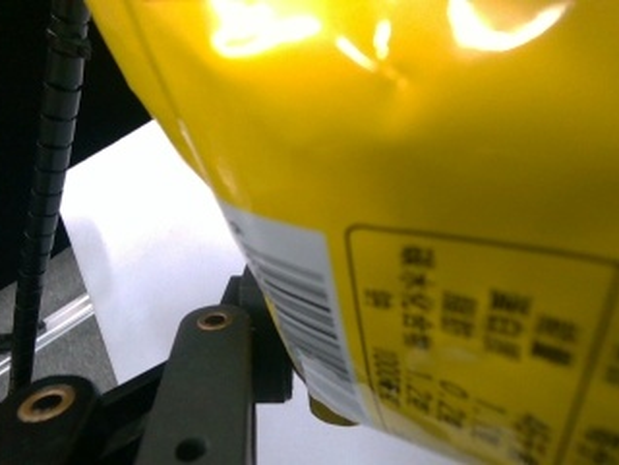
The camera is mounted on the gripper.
From the lens, the spot at (x=225, y=326) is about 3.3 inches away.
Between the spot at (x=84, y=179) and the spot at (x=115, y=268), the one lying at greater depth is the spot at (x=84, y=179).
Of the two, the spot at (x=134, y=146) and the spot at (x=204, y=361), the one nearest the camera is the spot at (x=204, y=361).
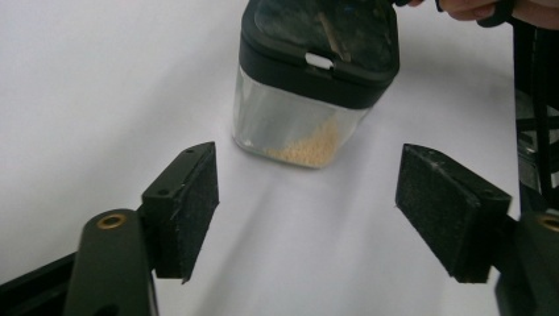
From the lens, the spot at (x=343, y=221) is about 7.2 inches away.
Between the spot at (x=442, y=69) and the spot at (x=328, y=290), the one lying at greater depth is the spot at (x=442, y=69).
Of the two, the spot at (x=190, y=78) and the spot at (x=351, y=23), the one nearest the camera is the spot at (x=351, y=23).
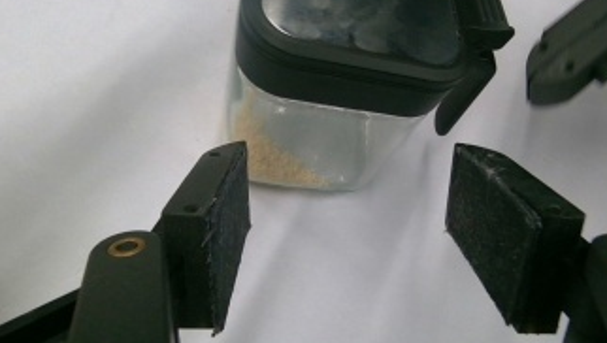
From the lens, the spot at (x=142, y=200) is about 6.8 inches away.
Between the spot at (x=347, y=168) and the spot at (x=411, y=8), the one lying at greater depth is the spot at (x=347, y=168).
Of the two, the spot at (x=342, y=89) and the spot at (x=129, y=38), the one nearest the camera is the spot at (x=342, y=89).
